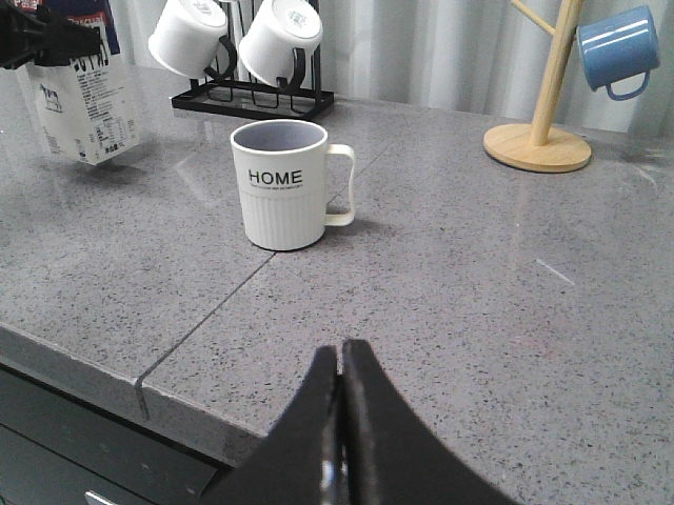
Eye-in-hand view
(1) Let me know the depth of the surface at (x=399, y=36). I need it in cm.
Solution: Around 82.1cm.
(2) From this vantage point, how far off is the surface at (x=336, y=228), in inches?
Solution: Close to 19.7in.
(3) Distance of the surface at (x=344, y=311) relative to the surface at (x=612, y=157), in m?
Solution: I get 0.448m.
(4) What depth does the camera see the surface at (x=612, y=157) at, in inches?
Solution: Somewhere near 25.4in.
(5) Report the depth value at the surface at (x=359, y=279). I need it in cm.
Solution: I'd say 42.9cm.
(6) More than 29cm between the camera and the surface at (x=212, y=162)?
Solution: yep
